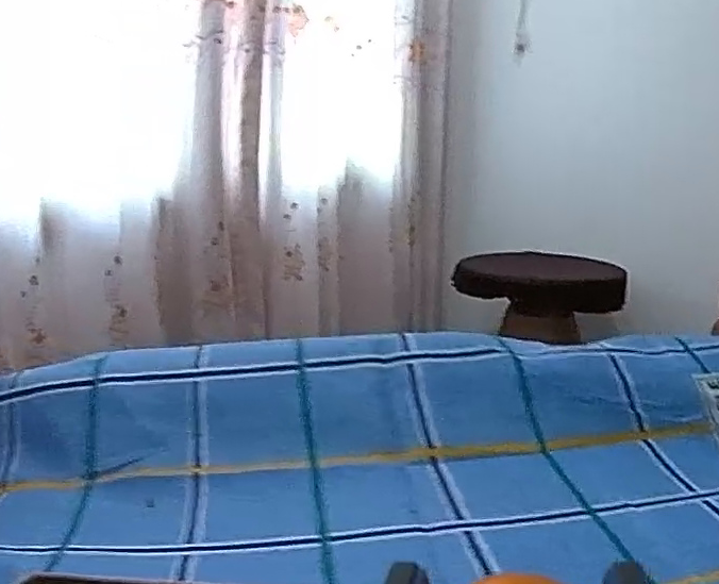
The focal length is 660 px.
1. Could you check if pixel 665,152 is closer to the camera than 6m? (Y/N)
Y
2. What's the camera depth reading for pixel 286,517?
0.4m
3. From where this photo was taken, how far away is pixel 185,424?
0.4m
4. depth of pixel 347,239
2.2m
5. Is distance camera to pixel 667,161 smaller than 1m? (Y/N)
N
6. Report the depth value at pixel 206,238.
1.5m
